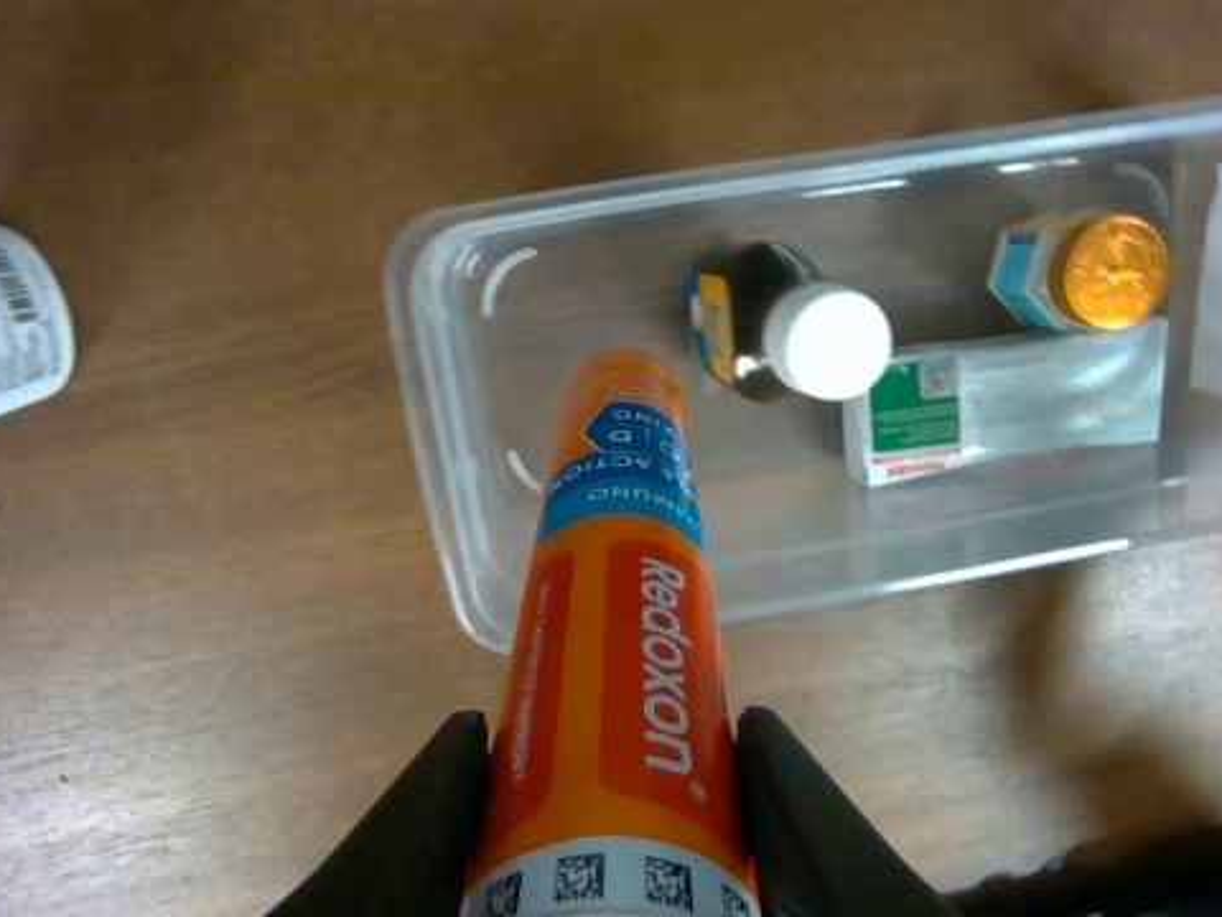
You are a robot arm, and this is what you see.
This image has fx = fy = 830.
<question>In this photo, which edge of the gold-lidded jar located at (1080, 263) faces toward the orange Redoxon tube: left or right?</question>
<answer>left</answer>
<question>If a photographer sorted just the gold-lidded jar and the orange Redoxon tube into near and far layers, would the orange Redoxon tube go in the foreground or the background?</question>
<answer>the foreground</answer>
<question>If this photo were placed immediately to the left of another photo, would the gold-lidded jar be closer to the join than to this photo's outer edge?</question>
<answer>yes</answer>
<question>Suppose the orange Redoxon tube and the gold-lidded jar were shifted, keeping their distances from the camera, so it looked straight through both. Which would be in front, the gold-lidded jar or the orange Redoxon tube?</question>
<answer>the orange Redoxon tube</answer>
